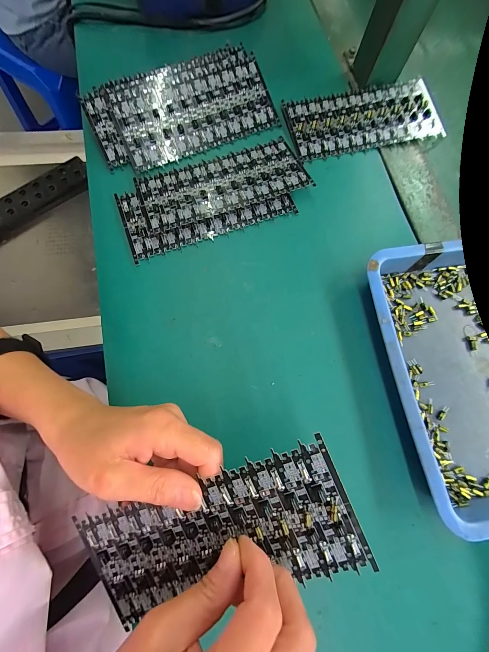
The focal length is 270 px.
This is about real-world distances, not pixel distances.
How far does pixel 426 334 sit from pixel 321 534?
0.181 meters

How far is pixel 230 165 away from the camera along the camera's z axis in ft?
0.927

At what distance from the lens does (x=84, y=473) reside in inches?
5.93

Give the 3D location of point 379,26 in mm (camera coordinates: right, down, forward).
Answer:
(139, -308, 282)

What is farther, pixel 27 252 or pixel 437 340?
pixel 27 252

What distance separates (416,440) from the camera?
0.197 meters

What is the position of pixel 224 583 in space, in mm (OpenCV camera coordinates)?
(-10, 126, 134)

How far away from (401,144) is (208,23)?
0.284m

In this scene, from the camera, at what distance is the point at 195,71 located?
0.955 feet

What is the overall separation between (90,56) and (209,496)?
60.0 centimetres

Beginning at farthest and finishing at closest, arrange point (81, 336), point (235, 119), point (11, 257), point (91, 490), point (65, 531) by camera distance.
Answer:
1. point (11, 257)
2. point (81, 336)
3. point (235, 119)
4. point (65, 531)
5. point (91, 490)

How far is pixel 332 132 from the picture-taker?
0.297 m

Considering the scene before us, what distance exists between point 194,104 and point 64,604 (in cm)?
48.8

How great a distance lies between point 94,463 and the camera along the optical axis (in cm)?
15.1

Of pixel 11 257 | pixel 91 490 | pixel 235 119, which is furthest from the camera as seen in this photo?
pixel 11 257

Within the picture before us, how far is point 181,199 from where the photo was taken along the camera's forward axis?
0.266 metres

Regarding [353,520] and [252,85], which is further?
[252,85]

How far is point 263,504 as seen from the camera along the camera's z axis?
155 millimetres

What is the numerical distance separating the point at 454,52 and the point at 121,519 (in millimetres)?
639

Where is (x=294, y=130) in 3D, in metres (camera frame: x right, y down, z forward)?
(0.054, -0.212, 0.297)

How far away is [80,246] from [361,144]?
1.491ft

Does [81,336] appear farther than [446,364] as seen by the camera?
Yes

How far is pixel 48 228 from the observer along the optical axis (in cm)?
48.1
